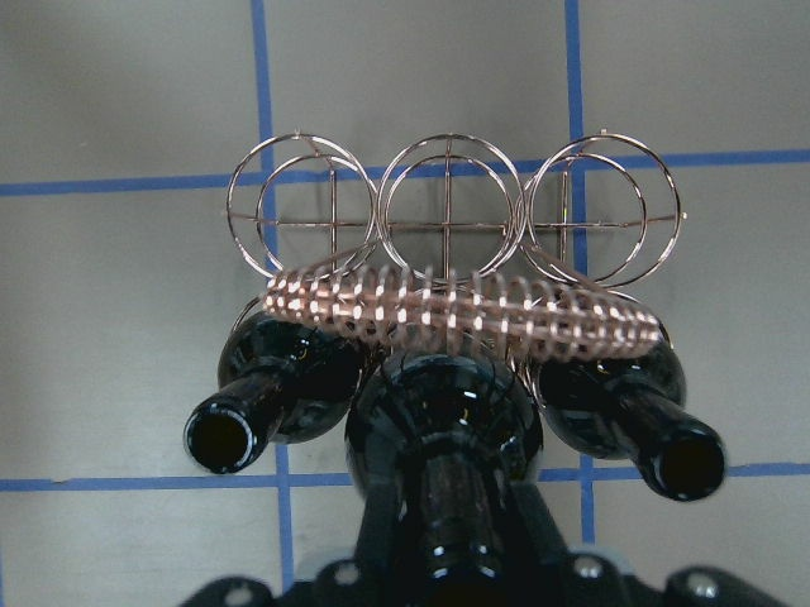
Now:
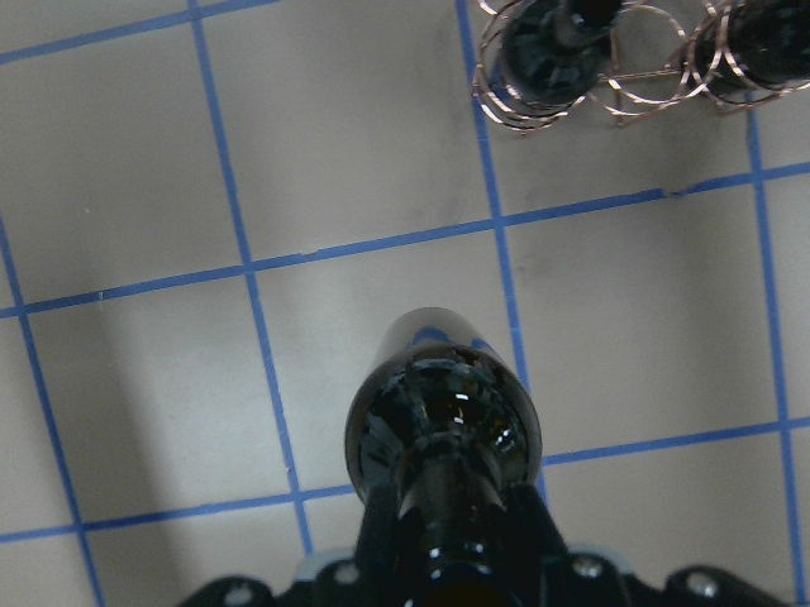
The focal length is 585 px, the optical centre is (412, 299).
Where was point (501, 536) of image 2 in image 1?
on the gripper
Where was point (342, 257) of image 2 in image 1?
[97, 491]
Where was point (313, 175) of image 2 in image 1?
[76, 392]
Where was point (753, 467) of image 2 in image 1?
out of view
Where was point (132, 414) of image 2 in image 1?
out of view
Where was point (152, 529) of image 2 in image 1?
out of view
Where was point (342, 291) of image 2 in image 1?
[92, 531]
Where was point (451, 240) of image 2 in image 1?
[225, 493]
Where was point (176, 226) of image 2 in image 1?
out of view
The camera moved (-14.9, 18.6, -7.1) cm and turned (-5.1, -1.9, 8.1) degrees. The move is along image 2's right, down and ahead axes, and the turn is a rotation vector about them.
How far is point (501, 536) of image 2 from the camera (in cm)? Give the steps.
Match in image 1: it moves with the camera, so can't triangulate
Depth by eye ≈ 12.7 cm
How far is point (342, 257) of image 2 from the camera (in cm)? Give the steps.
Match in image 1: (97, 491)
Lens distortion: small
With the camera's turn undone = (97, 491) rotated by (5.1, 1.9, -8.1) degrees = (155, 471)
Parallax in y = 471 − 257 = 214 px
Pixels from centre = 471 − 299 = 172 px
Depth = (focal length × move down − pixels from centre × move ahead) / parallax = (585 × 18.6 − 172 × (-7.1)) / 214 = (10881 − (-1221.2)) / 214 = 12102.2 / 214 = 56.6 cm
